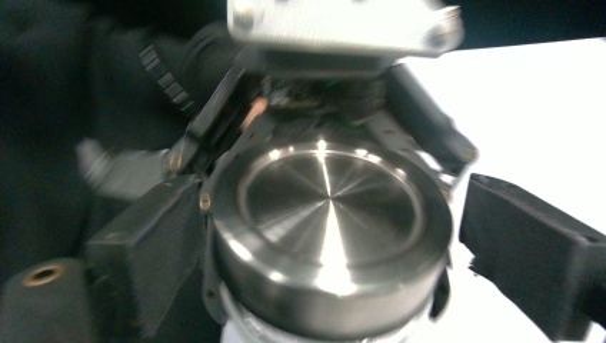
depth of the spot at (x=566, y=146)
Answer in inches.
The spot at (x=566, y=146) appears at a camera distance of 12.6 in.

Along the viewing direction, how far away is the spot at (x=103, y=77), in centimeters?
The depth of the spot at (x=103, y=77) is 31.4 cm.

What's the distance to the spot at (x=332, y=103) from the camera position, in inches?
The spot at (x=332, y=103) is at a depth of 5.0 in.

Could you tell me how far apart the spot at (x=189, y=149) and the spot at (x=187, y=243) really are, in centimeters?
The spot at (x=189, y=149) and the spot at (x=187, y=243) are 6.0 cm apart.

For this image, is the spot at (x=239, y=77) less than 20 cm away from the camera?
yep

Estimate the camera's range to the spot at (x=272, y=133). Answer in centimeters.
Relative to the camera, the spot at (x=272, y=133) sits at a depth of 13.2 cm.

